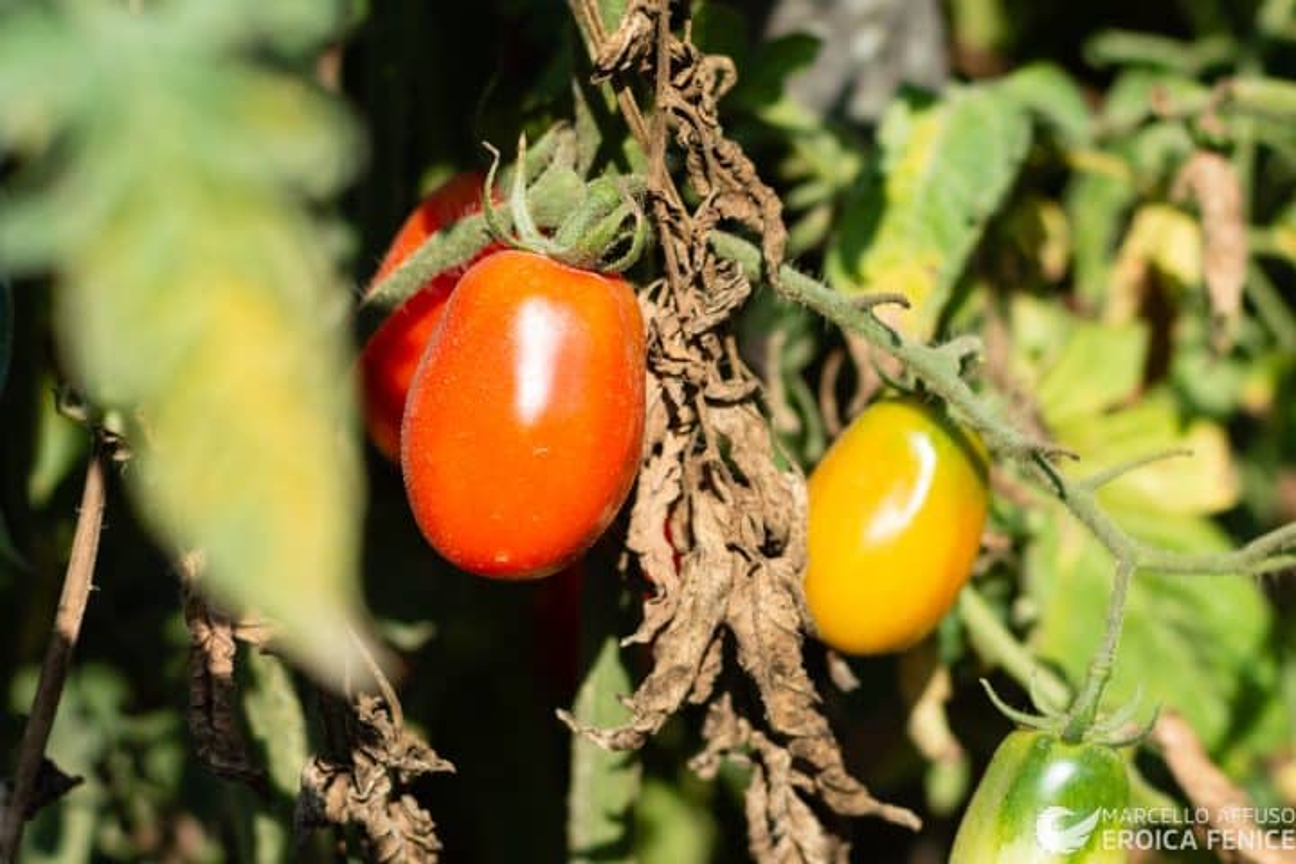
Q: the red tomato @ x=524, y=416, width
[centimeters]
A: about 4.0 cm
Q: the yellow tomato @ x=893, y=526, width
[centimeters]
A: about 3.4 cm
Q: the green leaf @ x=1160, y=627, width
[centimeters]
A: about 5.0 cm
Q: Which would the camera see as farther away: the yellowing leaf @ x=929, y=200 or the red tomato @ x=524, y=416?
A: the yellowing leaf
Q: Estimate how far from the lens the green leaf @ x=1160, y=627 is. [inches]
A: about 23.8 in
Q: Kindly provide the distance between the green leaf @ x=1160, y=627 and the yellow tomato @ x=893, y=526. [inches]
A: about 5.3 in
